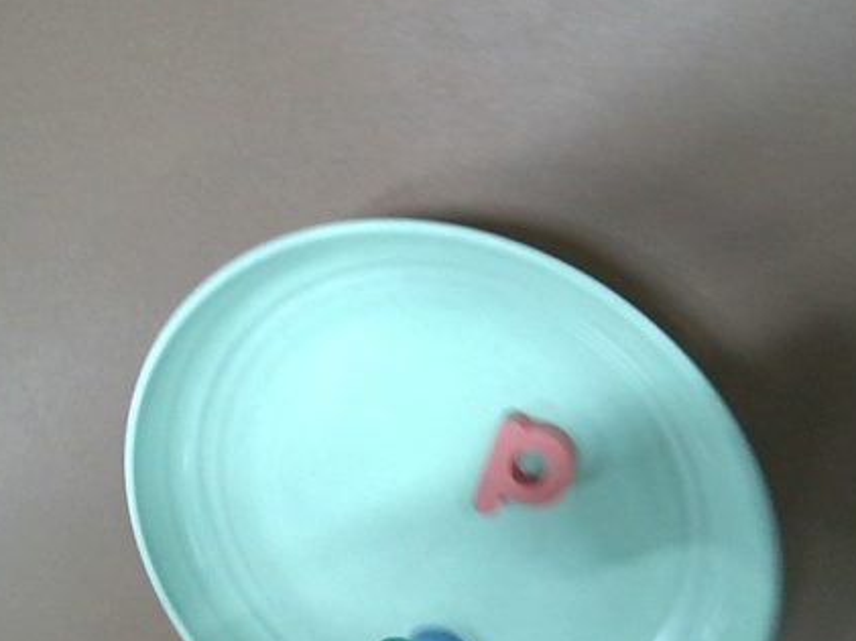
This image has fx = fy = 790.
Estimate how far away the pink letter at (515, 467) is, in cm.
22.4
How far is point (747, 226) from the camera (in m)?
0.192
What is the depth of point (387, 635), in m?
0.267
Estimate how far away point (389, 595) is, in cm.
26.1
